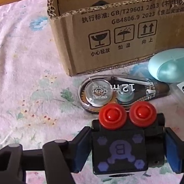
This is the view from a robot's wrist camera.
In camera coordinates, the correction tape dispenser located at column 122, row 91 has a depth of 7.8 in.
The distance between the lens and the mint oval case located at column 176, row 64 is 7.4 in.
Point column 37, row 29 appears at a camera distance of 11.2 in.
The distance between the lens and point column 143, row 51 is 8.6 in.
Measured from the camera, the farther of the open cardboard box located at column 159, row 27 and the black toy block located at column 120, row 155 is the open cardboard box.
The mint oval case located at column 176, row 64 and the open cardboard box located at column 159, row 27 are 1.6 in apart.
